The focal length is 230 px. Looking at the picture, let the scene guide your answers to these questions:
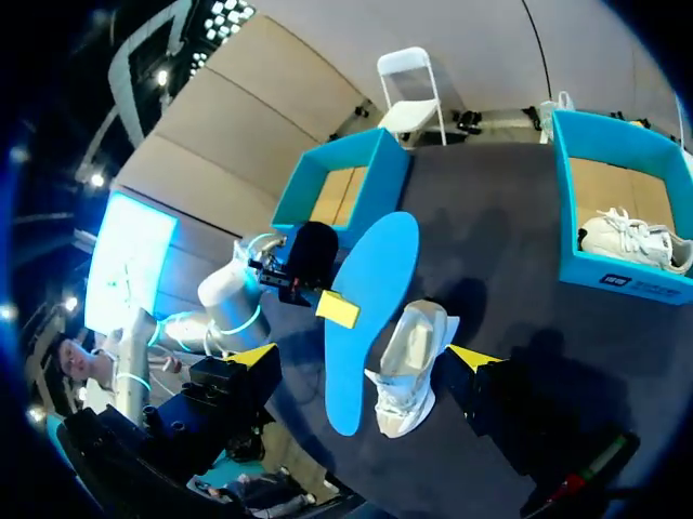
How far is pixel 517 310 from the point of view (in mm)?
341

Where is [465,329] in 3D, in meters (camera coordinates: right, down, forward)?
(0.197, 0.121, 0.394)

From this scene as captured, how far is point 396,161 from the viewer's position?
21.73 inches

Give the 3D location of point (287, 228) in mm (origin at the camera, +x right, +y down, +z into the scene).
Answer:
(-216, -108, 631)

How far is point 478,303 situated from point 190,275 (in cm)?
201.6

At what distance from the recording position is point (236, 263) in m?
0.382

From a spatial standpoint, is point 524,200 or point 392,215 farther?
point 524,200

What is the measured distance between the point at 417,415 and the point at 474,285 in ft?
0.896

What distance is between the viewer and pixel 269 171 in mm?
2125

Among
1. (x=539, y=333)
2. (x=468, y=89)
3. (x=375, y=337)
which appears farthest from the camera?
(x=468, y=89)

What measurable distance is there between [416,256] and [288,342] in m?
0.630

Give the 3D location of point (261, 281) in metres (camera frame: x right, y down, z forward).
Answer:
(-0.111, 0.017, 0.235)

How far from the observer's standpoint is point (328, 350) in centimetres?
23.5

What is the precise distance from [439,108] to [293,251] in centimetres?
136.6

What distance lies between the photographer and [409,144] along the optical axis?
168.9 cm

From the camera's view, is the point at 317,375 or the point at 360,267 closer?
the point at 360,267

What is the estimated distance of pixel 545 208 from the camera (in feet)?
1.132

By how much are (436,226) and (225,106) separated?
2323mm

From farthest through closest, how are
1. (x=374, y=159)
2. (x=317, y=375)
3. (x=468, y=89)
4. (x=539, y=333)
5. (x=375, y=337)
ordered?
(x=468, y=89) > (x=317, y=375) > (x=374, y=159) > (x=539, y=333) > (x=375, y=337)

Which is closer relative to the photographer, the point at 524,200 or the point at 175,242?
the point at 524,200

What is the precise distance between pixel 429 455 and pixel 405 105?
1773 mm

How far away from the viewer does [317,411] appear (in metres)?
0.537

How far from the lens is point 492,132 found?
1.274 m
